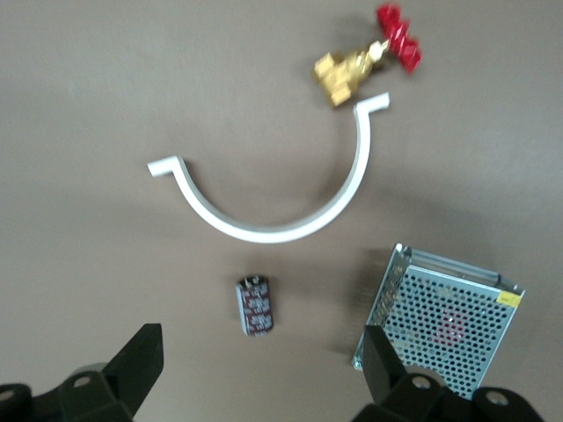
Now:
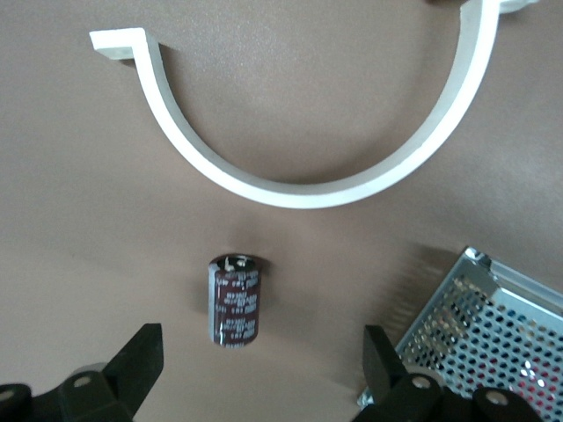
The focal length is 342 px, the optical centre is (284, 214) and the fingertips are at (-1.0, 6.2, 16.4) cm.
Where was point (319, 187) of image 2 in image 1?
[294, 225]
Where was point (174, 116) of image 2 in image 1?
[200, 200]
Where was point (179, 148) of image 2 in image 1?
[205, 218]
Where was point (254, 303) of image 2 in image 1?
[267, 304]
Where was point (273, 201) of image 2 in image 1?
[268, 240]
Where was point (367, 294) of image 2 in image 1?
[340, 286]
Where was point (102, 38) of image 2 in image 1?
[154, 167]
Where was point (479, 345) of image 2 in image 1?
[414, 305]
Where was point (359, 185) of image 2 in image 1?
[316, 219]
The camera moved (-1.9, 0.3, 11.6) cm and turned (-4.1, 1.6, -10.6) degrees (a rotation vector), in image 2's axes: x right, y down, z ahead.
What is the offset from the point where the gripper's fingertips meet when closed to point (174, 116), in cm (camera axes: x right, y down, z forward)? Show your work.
Same point in image 1: (200, 200)
Lens distortion: small
Corrected for the turn = (200, 200) rotated by (4.1, -1.6, 10.6) degrees = (196, 159)
Disparity in y = 159 - 116 = 43 px
Pixels from centre = 159 - 214 = -55 px
Depth = (focal length × move down - pixels from centre × move ahead) / disparity = (342 × 0.3 - (-55) × 11.6) / 43 = (102.6 - (-638)) / 43 = 740.6 / 43 = 17.2 cm
Right of the camera = (x - centre x) × depth / focal length = (174 - 284) × 17.2 / 342 = -5.5 cm
Down from the camera = (y - centre y) × depth / focal length = (116 - 214) × 17.2 / 342 = -4.9 cm
Offset = (right, down, depth) - fingertips = (-5.5, -4.9, 17.2) - (-1.0, 6.2, 16.4) = (-4.5, -11.1, 0.8) cm
Would the fingertips close on that exact spot? no
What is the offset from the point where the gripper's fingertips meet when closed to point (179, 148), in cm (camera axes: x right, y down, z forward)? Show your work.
Same point in image 1: (205, 218)
Lens distortion: small
Corrected for the turn = (205, 218) rotated by (4.1, -1.6, 10.6) degrees = (198, 178)
Disparity in y = 178 - 148 = 30 px
Pixels from centre = 178 - 214 = -36 px
Depth = (focal length × move down - pixels from centre × move ahead) / disparity = (342 × 0.3 - (-36) × 11.6) / 30 = (102.6 - (-417.6)) / 30 = 520.2 / 30 = 17.3 cm
Right of the camera = (x - centre x) × depth / focal length = (179 - 284) × 17.3 / 342 = -5.3 cm
Down from the camera = (y - centre y) × depth / focal length = (148 - 214) × 17.3 / 342 = -3.3 cm
Offset = (right, down, depth) - fingertips = (-5.3, -3.3, 17.3) - (-1.0, 6.2, 16.4) = (-4.3, -9.5, 0.9) cm
Would the fingertips close on that exact spot? no
